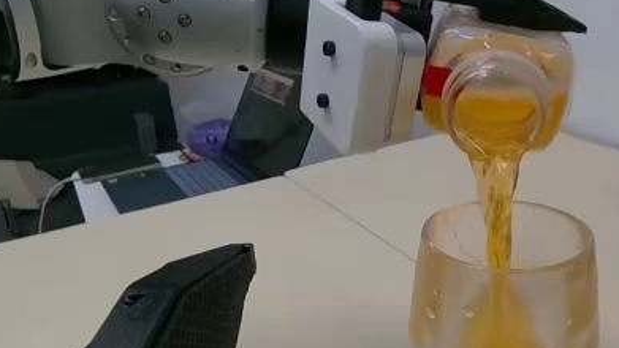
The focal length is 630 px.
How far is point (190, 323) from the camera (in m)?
0.075
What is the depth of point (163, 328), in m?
0.069
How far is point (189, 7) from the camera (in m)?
0.257
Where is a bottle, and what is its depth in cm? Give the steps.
Pixel: (497, 81)
Endpoints: (426, 71), (565, 110)
Apparent size = √((565 - 426)² + (110 - 71)²) = 144 px
Actual size ≈ 5.3 cm
Depth = focal length · actual size / apparent size = 630 · 5.3 / 144 = 23.2 cm
